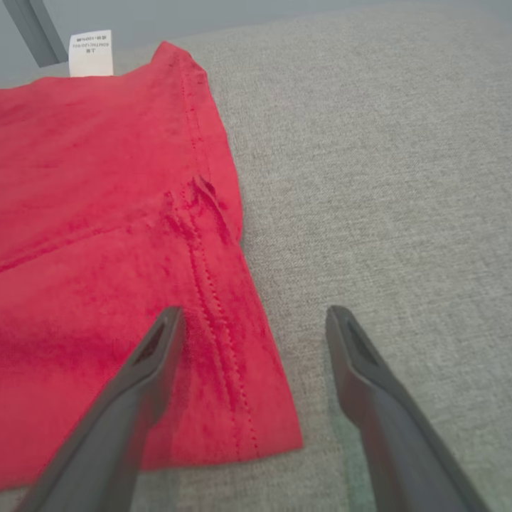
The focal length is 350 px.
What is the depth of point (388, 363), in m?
0.10
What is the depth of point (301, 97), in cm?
19.4
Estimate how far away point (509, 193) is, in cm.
13.9
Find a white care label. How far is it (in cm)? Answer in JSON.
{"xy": [90, 53], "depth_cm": 21.0}
